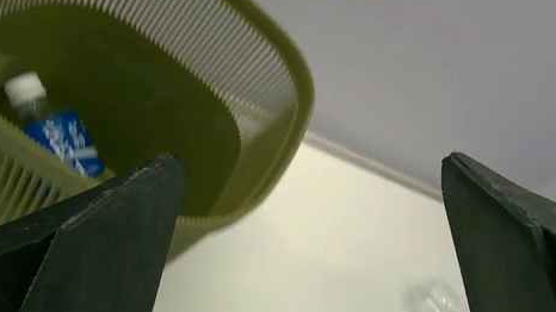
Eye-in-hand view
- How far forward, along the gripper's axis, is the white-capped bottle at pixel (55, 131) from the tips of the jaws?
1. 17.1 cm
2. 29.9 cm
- 1
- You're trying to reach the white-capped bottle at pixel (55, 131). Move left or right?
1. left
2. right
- 1
